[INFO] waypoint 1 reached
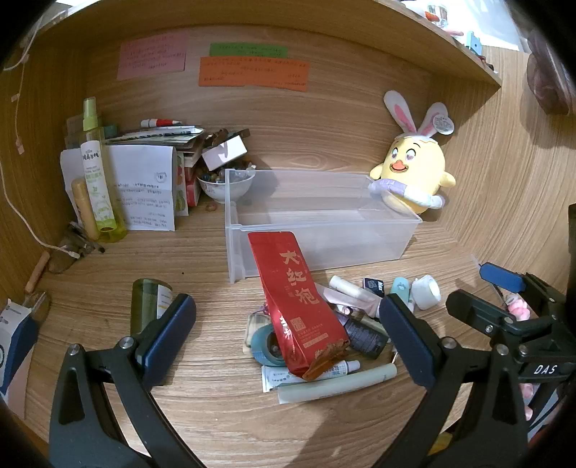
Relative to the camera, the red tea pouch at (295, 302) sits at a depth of 6.9 inches.
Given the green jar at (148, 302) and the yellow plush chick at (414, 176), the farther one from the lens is the yellow plush chick.
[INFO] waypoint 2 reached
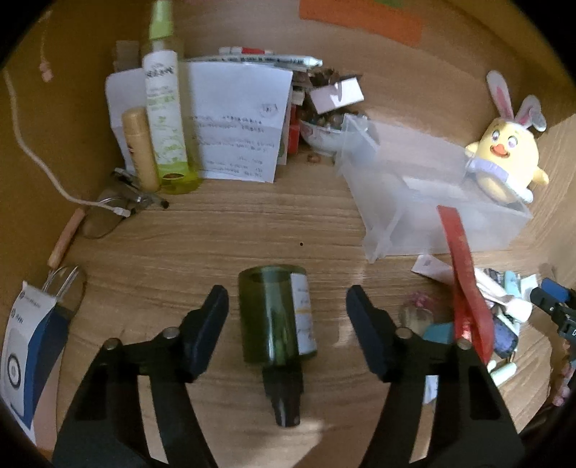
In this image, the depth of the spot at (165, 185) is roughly 8.7 inches.
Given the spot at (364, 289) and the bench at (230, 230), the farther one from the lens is the bench at (230, 230).
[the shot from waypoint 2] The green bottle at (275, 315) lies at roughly 4.1 inches from the camera.
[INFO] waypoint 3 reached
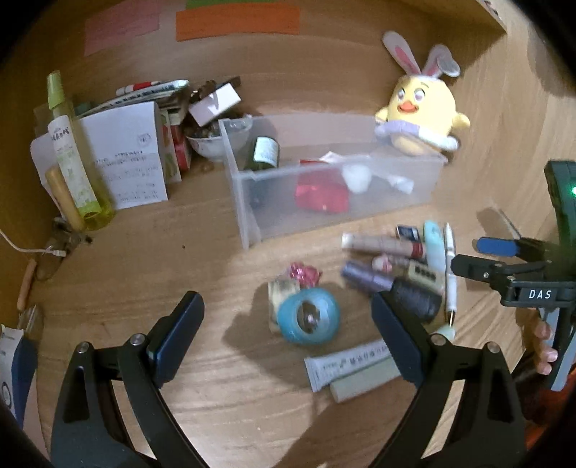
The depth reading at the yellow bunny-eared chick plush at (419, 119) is 12.1 inches.
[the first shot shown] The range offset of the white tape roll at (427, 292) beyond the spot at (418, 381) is 6.2 inches.
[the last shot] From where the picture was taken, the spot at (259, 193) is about 6.6 inches away.
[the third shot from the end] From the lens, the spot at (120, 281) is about 8.4 inches away.
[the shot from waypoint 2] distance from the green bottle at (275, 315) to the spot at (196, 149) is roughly 8.3 inches
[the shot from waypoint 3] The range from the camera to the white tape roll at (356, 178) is 7.6 inches.
